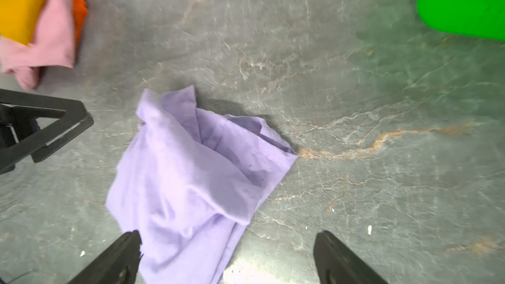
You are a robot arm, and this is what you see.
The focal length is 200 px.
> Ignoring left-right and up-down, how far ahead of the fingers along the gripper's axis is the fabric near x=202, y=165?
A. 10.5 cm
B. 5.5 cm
A.
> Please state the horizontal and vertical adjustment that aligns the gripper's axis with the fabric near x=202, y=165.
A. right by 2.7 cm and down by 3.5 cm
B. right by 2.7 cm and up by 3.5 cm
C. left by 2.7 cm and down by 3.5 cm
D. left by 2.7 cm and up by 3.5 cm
C.
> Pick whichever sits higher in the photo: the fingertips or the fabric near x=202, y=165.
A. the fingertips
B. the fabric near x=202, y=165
B.
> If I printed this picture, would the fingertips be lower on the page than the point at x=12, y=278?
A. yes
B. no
B.
